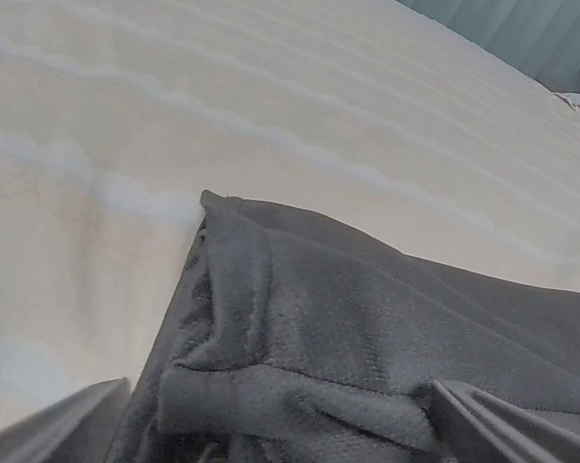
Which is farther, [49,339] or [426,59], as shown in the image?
[426,59]

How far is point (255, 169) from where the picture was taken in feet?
0.564

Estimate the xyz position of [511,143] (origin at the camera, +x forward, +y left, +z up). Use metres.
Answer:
(0.377, -0.277, 0.108)

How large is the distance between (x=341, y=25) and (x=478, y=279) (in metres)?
0.424

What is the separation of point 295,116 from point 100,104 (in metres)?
0.120

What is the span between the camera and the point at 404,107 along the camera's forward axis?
11.99 inches

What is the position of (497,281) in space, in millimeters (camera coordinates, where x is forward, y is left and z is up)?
(163, -108, -27)

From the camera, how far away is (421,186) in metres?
0.221

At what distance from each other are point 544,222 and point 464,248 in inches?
5.58

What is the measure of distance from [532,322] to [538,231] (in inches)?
5.22

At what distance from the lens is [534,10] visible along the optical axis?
1.173 meters

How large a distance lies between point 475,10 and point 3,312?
1772 millimetres

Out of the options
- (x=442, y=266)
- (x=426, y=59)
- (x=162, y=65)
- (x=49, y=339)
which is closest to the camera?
(x=49, y=339)

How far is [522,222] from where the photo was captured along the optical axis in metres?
0.245

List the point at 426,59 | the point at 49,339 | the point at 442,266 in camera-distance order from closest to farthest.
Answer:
the point at 49,339, the point at 442,266, the point at 426,59

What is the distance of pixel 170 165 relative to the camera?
5.97 inches

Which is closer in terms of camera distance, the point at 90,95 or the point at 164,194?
the point at 164,194

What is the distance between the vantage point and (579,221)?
0.309m

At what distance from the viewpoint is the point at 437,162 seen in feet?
0.827

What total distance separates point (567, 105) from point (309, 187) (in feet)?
4.790

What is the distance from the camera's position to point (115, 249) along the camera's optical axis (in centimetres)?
11.6

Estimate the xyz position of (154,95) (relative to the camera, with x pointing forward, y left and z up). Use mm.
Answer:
(181, 78, 78)

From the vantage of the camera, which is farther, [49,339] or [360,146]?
[360,146]
